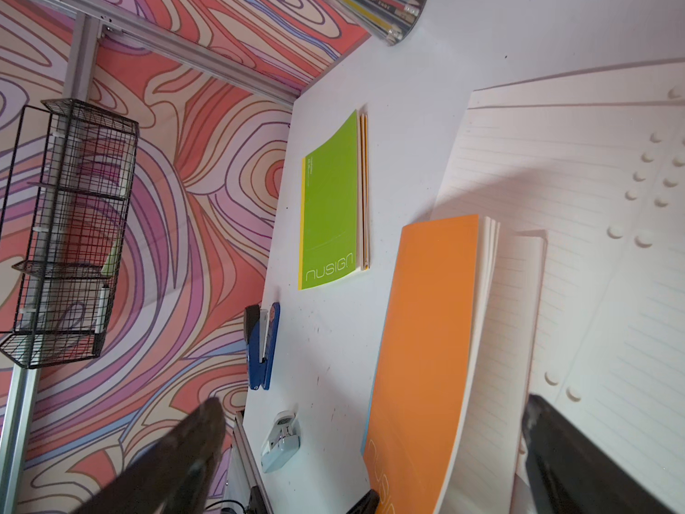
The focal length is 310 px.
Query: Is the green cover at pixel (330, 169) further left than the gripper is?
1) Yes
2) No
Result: 1
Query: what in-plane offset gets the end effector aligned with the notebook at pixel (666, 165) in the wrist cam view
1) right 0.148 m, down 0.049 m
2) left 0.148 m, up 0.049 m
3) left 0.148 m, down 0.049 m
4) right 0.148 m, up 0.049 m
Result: 4
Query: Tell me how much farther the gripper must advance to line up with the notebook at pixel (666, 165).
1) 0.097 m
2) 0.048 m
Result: 1
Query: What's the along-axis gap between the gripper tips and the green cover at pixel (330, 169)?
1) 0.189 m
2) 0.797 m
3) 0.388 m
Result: 3
